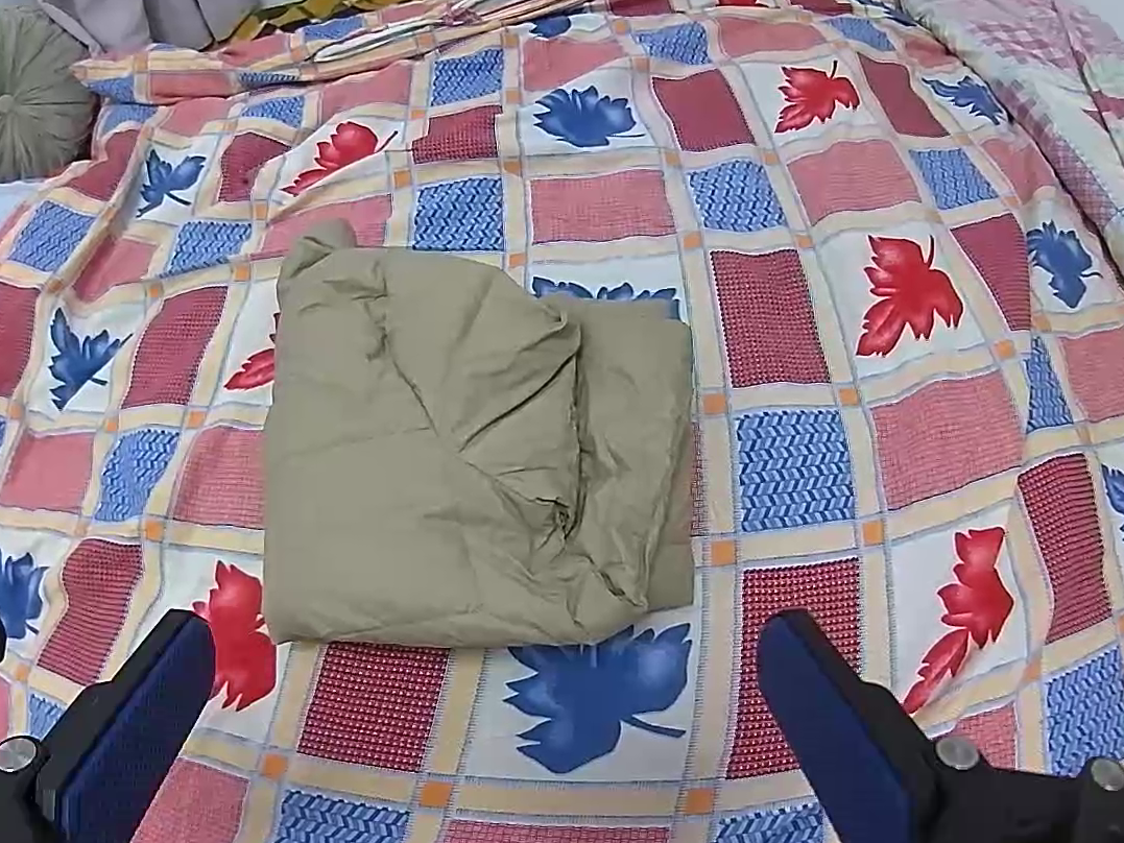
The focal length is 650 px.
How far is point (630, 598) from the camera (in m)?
0.345
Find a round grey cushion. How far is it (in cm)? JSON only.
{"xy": [4, 110], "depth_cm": 76.3}
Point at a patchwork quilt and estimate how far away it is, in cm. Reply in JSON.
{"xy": [943, 453], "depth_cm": 41.9}
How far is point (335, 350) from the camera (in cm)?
46.0
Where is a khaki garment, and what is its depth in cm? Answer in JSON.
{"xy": [479, 453], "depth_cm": 40.5}
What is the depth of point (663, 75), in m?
0.693
